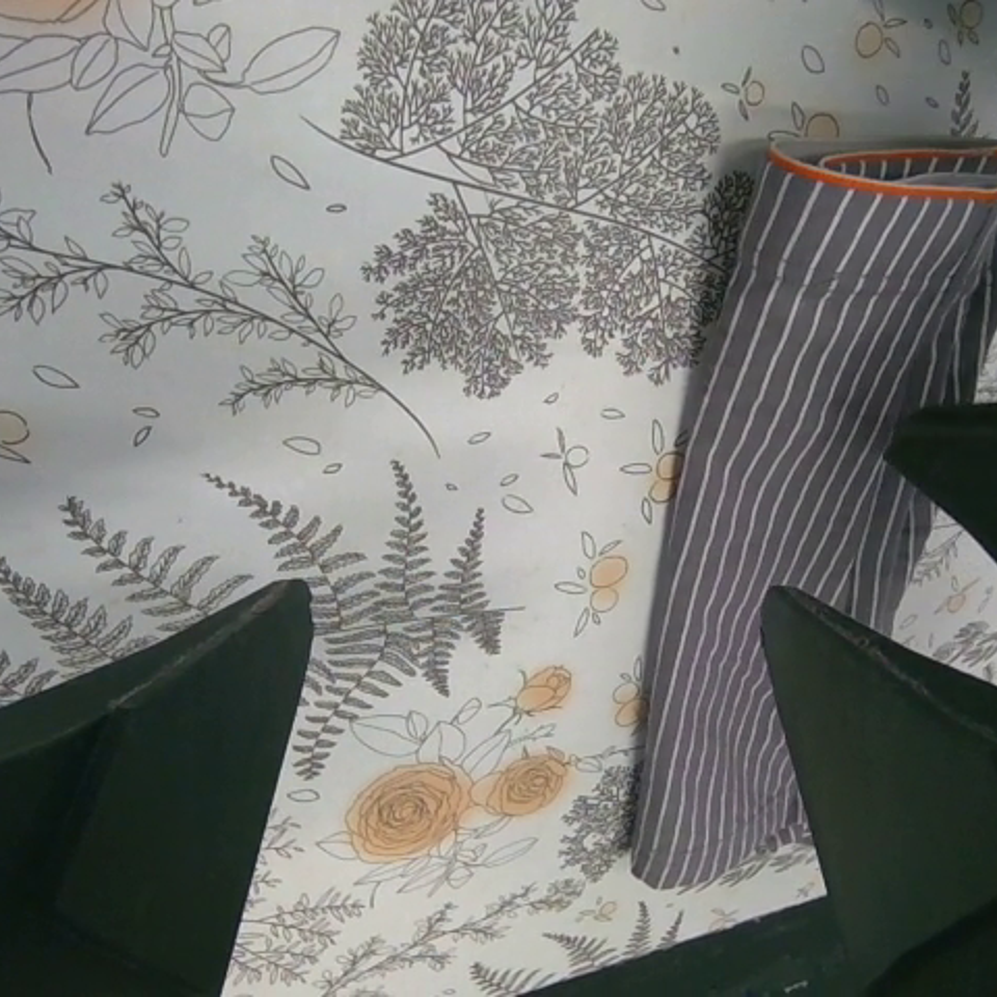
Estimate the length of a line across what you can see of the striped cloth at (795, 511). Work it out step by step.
Real span ≈ 25.3 cm
Endpoints: (671, 885), (918, 142)
Span in the image = √((918 − 671)² + (885 − 142)²) = 783 px
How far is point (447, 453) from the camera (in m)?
0.21
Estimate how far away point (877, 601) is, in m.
0.27
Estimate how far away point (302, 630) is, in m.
0.15
